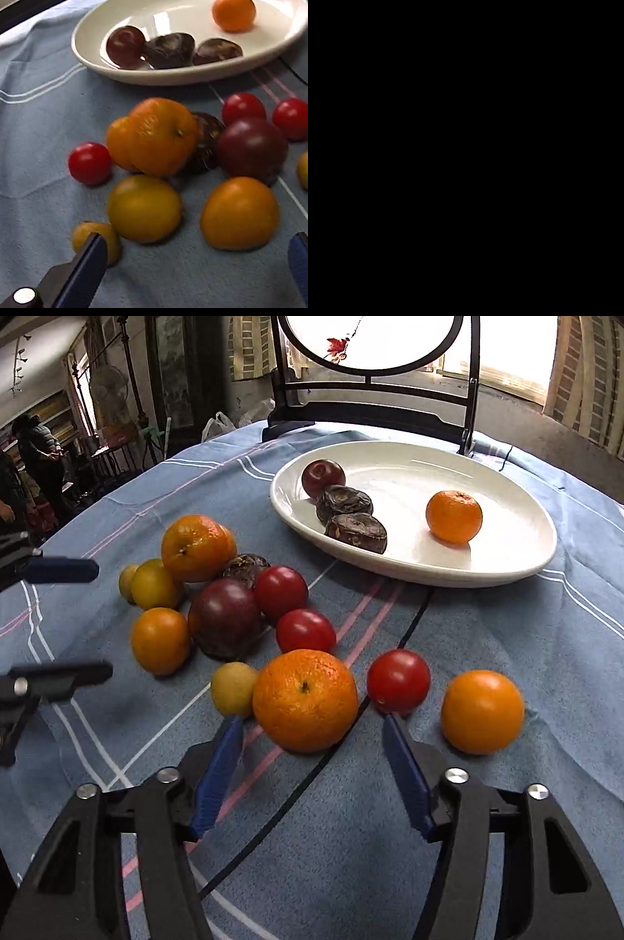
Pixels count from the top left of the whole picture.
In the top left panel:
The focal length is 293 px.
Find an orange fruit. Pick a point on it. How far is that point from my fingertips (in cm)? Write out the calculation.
Where the fingertips would meet: at (196, 238), depth ~ 13.1 cm
Orange fruit: at (240, 214), depth ~ 13.6 cm
Forward = object depth - fingertip depth = 13.6 - 13.1 = 0.5 cm
Right of the fingertips ~ 2.0 cm
Down from the fingertips ~ -1.0 cm
Distance = sqrt(forward**2 + right**2 + down**2) = sqrt(0.5**2 + 2.0**2 + (-1.0)**2) = 2.3 cm
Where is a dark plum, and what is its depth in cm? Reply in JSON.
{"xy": [125, 44], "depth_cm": 23.7}
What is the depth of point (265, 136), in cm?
15.7
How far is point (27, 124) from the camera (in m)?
0.245
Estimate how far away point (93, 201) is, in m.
0.185
